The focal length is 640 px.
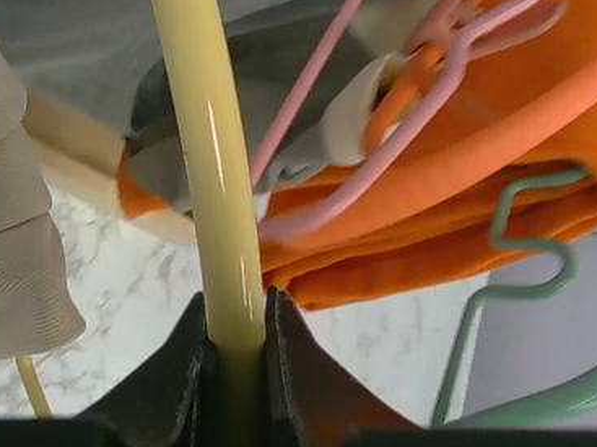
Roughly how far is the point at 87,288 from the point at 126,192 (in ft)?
0.608

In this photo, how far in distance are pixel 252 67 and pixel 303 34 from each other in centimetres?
2.7

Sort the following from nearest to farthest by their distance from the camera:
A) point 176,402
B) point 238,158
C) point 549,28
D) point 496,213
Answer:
point 176,402, point 238,158, point 549,28, point 496,213

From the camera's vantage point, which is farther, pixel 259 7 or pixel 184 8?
pixel 259 7

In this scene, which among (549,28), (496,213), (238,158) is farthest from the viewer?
(496,213)

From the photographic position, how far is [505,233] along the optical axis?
271 mm

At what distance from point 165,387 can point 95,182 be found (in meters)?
0.430

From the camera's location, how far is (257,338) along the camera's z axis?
0.105 meters

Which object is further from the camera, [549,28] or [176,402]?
[549,28]

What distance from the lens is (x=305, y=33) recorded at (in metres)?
0.271

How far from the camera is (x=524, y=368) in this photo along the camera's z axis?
99.5 cm

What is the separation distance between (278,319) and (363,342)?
714 mm

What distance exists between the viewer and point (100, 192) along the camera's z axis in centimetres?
49.4

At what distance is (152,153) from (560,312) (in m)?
0.821

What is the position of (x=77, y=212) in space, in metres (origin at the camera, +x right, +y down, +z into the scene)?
(-0.189, -0.010, 0.531)

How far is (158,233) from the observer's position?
57.5cm

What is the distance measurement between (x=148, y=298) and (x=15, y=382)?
13.9 cm

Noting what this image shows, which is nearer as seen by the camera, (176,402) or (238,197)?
(176,402)

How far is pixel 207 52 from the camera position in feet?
0.317

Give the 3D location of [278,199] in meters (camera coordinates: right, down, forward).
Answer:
(-0.010, -0.012, 0.311)

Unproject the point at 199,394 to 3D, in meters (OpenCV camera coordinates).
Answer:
(-0.013, 0.023, 0.084)

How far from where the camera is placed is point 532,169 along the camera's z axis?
250 millimetres

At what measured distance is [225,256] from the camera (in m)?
0.102
